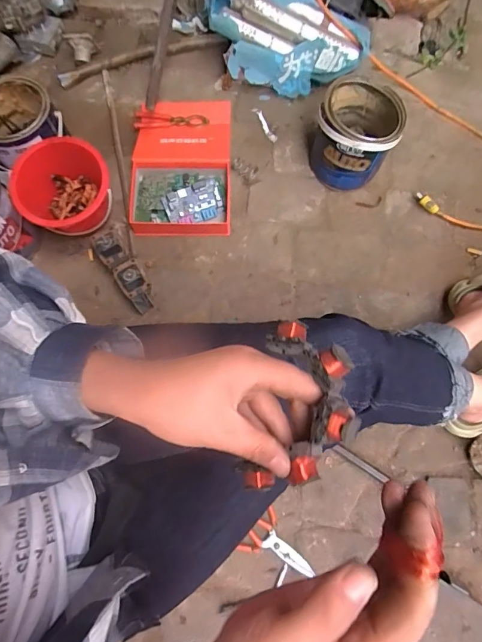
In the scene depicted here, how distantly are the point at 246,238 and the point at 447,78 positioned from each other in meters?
0.610

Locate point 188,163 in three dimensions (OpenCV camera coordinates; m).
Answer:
(-0.114, -0.343, 0.888)

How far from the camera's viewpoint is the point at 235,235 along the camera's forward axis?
2.891 ft

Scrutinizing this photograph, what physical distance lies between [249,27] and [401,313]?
68.2 centimetres

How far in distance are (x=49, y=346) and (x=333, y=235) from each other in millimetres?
698

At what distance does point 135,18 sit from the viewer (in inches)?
40.81

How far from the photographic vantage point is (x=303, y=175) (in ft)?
2.983

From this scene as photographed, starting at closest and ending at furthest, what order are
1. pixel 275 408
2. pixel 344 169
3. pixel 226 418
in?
1. pixel 226 418
2. pixel 275 408
3. pixel 344 169

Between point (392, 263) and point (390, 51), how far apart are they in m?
0.515

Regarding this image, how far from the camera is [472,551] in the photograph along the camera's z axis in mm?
699

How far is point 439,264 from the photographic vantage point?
83.8 cm

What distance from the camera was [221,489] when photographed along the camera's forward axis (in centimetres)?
46.6

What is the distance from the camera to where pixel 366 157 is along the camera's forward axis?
78.4 cm

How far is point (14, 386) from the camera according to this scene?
27.3cm

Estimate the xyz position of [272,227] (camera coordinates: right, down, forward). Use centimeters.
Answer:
(6.8, -20.2, 88.6)

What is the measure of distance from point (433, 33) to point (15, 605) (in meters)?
1.280

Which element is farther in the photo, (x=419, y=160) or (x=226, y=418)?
(x=419, y=160)

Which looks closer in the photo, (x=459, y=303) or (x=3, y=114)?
(x=459, y=303)

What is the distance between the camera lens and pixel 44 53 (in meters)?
1.014

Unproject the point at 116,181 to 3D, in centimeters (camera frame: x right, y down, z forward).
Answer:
(-29.0, -32.3, 94.9)

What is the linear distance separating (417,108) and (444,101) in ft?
0.234

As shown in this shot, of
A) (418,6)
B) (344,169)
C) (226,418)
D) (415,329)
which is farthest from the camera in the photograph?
(418,6)
